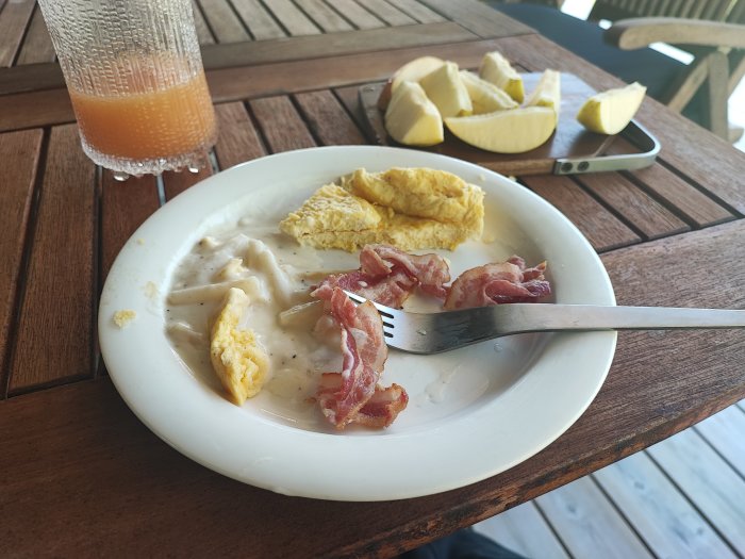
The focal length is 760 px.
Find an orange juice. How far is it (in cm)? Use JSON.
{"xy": [148, 120], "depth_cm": 46.0}
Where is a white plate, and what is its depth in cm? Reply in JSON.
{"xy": [444, 389], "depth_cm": 35.1}
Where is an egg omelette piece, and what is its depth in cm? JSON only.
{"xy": [391, 211], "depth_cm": 45.0}
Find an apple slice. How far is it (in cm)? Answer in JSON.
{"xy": [506, 129], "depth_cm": 50.8}
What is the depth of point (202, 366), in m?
0.349
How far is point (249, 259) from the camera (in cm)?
40.5
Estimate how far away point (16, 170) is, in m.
0.492
